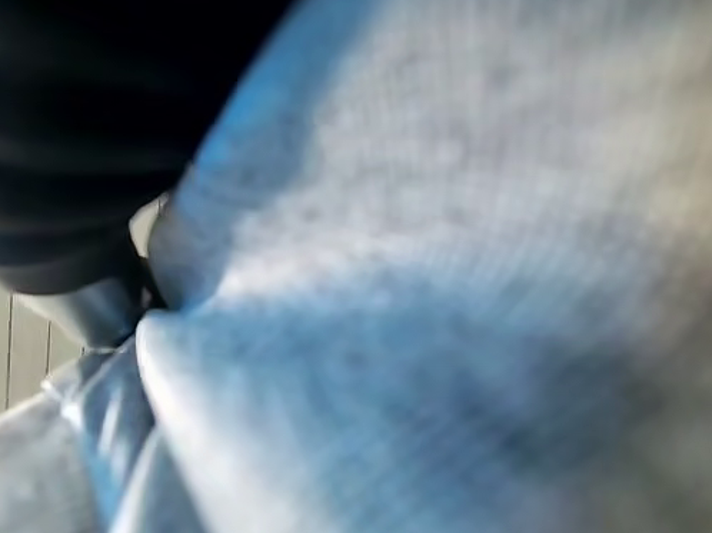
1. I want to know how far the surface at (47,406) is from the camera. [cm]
Depth: 8.4 centimeters.
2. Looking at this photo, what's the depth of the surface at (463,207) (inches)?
2.6 inches or so.
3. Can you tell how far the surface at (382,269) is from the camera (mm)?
Its depth is about 72 millimeters.
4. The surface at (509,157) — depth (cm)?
Somewhere near 7.9 centimeters.
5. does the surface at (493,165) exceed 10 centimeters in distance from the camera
No.
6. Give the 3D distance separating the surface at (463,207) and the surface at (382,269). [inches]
0.6 inches
